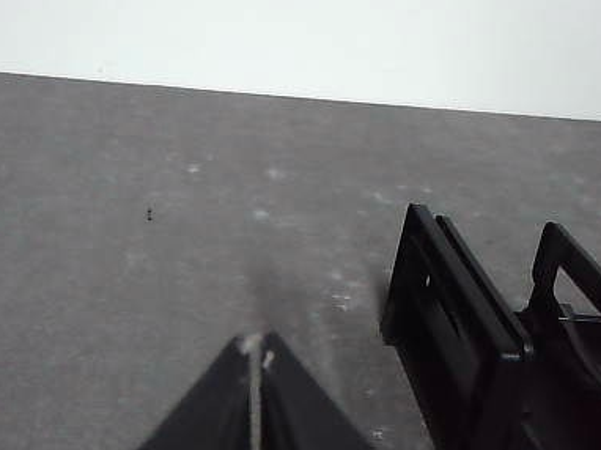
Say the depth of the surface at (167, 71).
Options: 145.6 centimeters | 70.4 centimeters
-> 70.4 centimeters
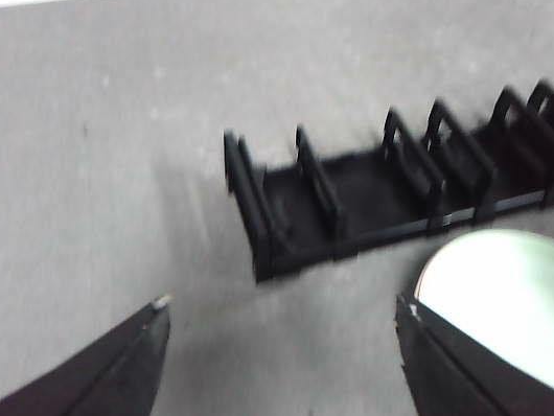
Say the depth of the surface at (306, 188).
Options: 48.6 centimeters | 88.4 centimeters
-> 48.6 centimeters
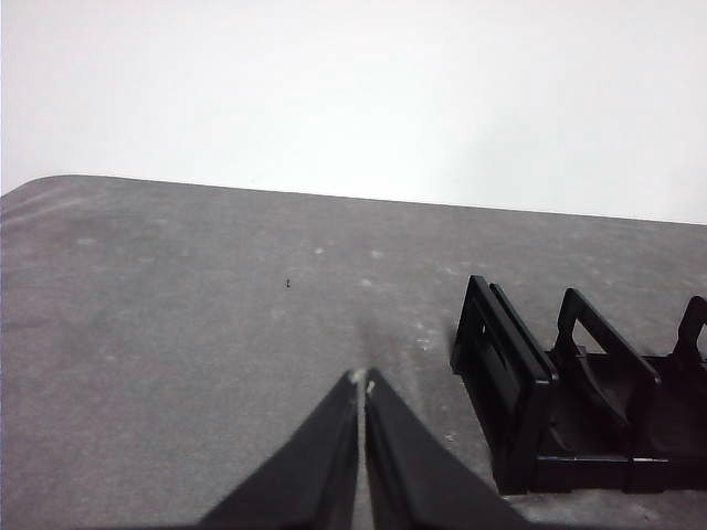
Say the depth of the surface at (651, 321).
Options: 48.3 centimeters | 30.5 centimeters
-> 48.3 centimeters
